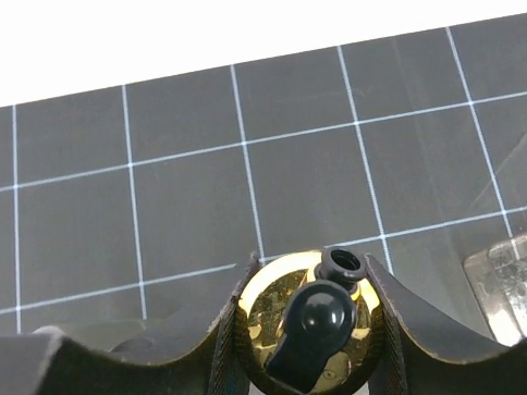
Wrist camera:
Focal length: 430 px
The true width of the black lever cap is 1.3 centimetres.
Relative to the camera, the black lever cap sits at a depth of 8.6 centimetres.
